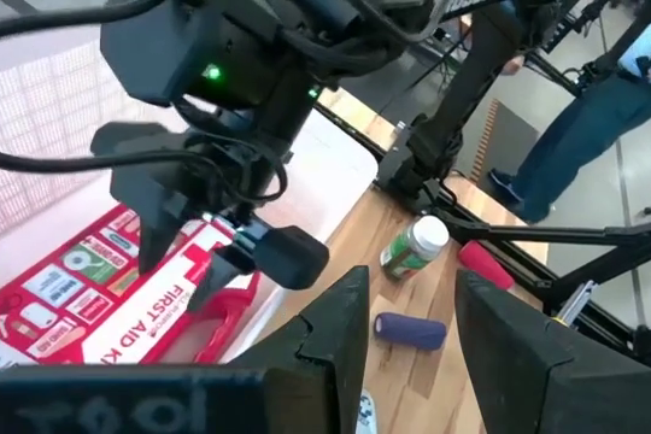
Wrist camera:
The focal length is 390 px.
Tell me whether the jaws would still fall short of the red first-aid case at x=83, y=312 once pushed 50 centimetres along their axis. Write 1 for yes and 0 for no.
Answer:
0
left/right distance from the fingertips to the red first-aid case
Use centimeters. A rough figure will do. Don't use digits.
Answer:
left by twenty-seven centimetres
